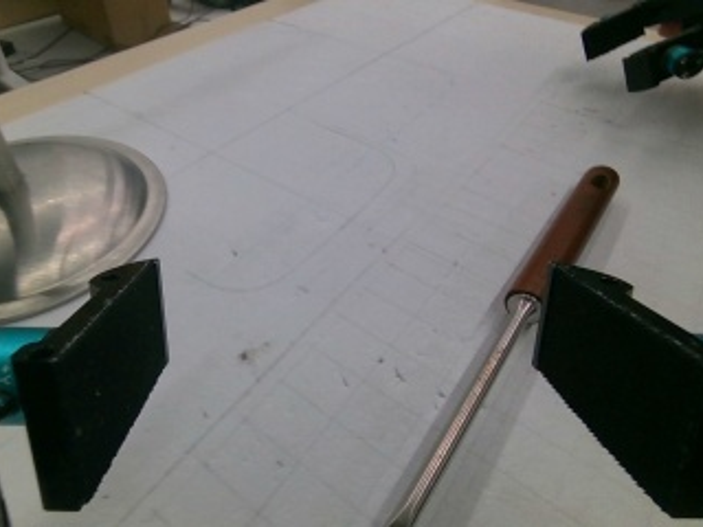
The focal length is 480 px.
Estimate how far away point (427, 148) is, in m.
0.299
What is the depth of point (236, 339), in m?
0.191
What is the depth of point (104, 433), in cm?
7.4
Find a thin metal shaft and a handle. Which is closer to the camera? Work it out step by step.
Thin metal shaft: pixel (523, 312), depth ≈ 18.5 cm
Handle: pixel (565, 236), depth ≈ 21.5 cm
Comparison: 18.5 < 21.5
Closer to the camera: thin metal shaft
